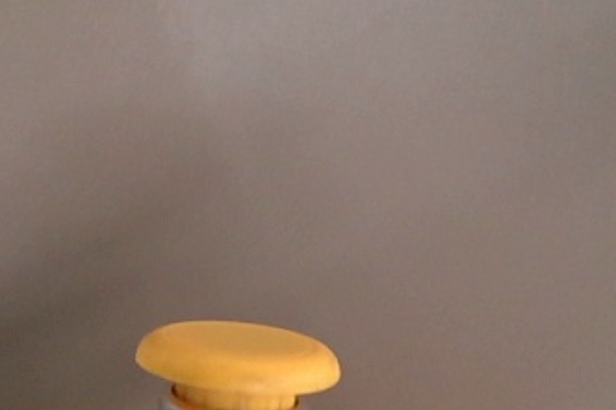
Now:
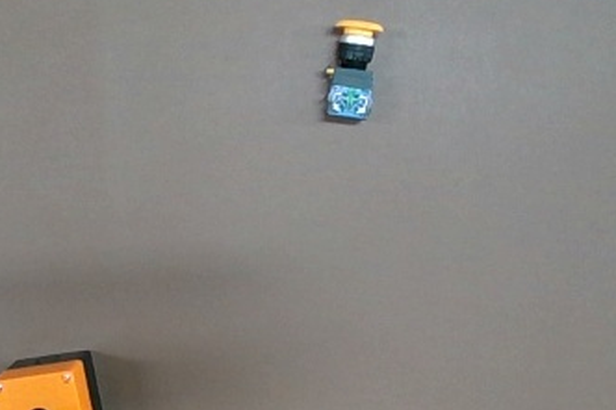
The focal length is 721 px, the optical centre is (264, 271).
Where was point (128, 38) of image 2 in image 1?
[226, 74]
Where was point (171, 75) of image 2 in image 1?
[306, 101]
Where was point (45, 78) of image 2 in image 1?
[133, 181]
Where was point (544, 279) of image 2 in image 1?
out of view
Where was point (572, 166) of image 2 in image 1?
out of view
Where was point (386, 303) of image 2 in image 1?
out of view
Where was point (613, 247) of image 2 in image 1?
out of view
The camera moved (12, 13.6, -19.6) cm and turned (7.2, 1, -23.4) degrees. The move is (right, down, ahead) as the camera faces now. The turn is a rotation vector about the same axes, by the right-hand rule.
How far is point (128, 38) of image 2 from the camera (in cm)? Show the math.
Same point in image 1: (226, 74)
Lens distortion: small
With the camera's turn undone = (226, 74) rotated by (-7.2, -1, 23.4) degrees = (276, 165)
Parallax in x = 276 - 128 = 148 px
Pixels from centre = 276 - 264 = 12 px
Depth = (focal length * move right - pixels from centre * move ahead) / parallax = (721 * 12 - 12 * (-19.6)) / 148 = (8652 - (-235.2)) / 148 = 8887.2 / 148 = 60.0 cm
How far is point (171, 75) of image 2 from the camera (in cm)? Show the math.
Same point in image 1: (306, 101)
Lens distortion: small
With the camera's turn undone = (306, 101) rotated by (-7.2, -1, 23.4) degrees = (338, 219)
Parallax in x = 338 - 171 = 167 px
Pixels from centre = 338 - 264 = 74 px
Depth = (focal length * move right - pixels from centre * move ahead) / parallax = (721 * 12 - 74 * (-19.6)) / 167 = (8652 - (-1450.4)) / 167 = 10102.4 / 167 = 60.5 cm
